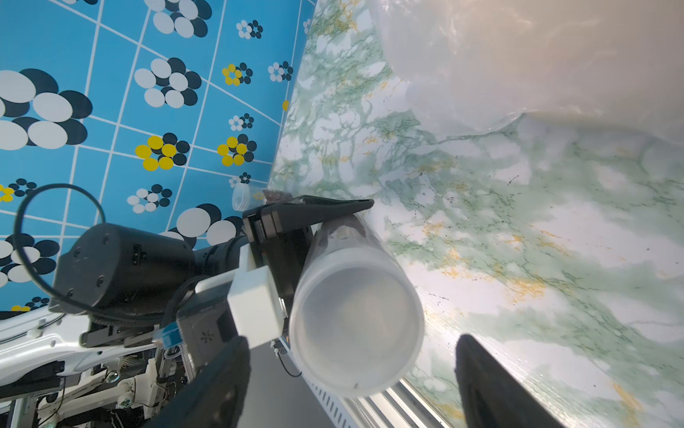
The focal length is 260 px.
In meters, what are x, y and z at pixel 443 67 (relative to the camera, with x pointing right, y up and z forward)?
(0.051, 0.069, 0.127)

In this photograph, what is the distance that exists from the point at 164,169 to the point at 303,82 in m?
0.38

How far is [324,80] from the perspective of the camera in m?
0.56

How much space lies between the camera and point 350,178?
46.8 cm

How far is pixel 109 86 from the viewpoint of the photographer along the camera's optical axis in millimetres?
502

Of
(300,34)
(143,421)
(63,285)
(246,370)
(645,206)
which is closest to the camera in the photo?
(246,370)

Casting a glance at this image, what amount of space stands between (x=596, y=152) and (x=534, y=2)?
0.811ft

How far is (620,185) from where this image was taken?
0.770ft

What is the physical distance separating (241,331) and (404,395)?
311 millimetres

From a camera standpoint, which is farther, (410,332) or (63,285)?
(63,285)

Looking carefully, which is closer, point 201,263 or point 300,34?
point 201,263

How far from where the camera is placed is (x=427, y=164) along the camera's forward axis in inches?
14.52

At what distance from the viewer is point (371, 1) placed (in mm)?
135

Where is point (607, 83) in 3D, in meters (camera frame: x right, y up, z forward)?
(0.092, 0.042, 0.087)

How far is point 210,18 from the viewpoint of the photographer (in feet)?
1.84

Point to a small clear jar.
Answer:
(241,196)

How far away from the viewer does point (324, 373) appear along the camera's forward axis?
0.334 ft

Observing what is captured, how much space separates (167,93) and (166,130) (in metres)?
0.07
